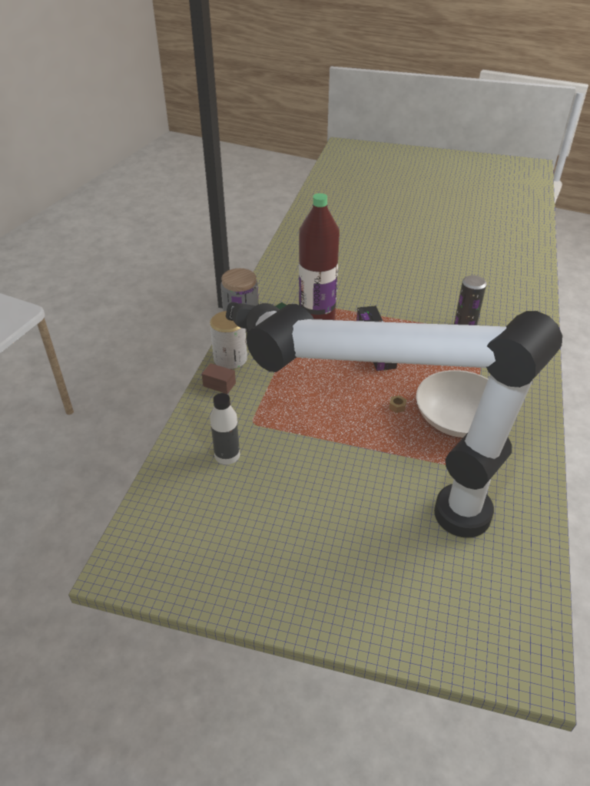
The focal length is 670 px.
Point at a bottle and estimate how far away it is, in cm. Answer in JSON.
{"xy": [224, 430], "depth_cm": 120.2}
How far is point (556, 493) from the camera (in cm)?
121.4
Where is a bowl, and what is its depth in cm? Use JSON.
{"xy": [451, 400], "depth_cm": 138.6}
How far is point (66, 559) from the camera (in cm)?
201.5
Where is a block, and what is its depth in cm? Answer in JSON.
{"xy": [218, 378], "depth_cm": 139.0}
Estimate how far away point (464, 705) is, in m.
1.697
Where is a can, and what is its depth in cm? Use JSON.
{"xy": [470, 300], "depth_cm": 148.7}
